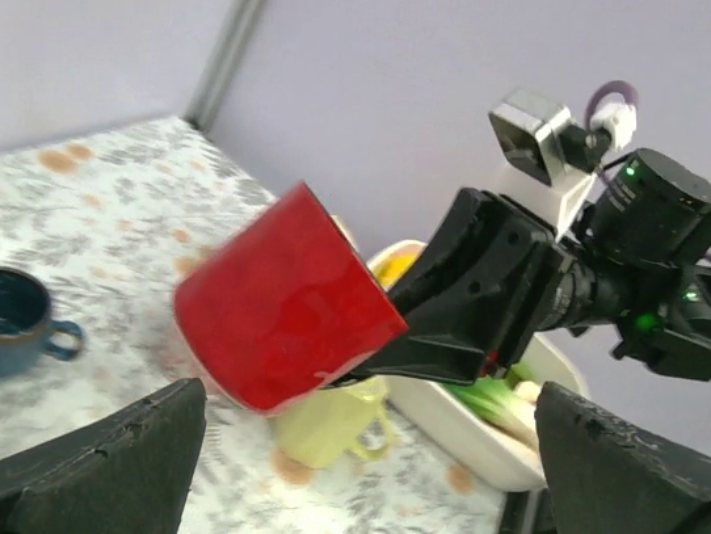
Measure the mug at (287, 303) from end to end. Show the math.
Physical span ≈ 8.4 cm
Edges: (203, 365), (356, 254)
Apparent span = √((356 − 203)² + (365 − 254)²) = 189 px
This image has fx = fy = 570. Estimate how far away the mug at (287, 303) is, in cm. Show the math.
Distance = focal length × physical span / apparent span = 570 × 8.4 / 189 = 25.3 cm
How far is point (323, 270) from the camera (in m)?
0.237
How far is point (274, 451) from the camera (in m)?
0.561
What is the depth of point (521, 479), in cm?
66.9
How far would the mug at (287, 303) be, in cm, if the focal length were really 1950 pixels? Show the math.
Distance = focal length × physical span / apparent span = 1950 × 8.4 / 189 = 86.7 cm
